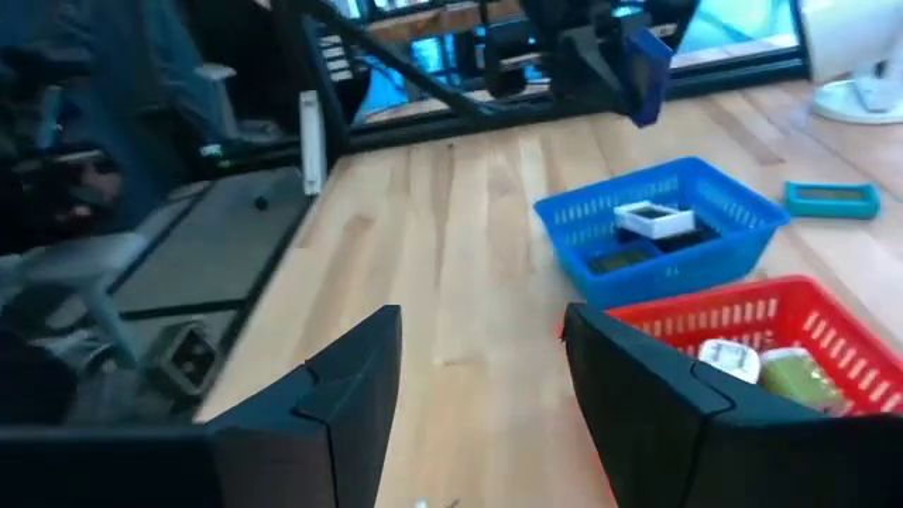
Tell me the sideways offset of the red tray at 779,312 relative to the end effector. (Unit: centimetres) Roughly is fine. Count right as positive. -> +19
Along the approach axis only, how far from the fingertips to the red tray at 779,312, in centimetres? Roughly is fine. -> 15
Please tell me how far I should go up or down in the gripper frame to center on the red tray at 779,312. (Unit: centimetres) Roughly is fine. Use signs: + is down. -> +8
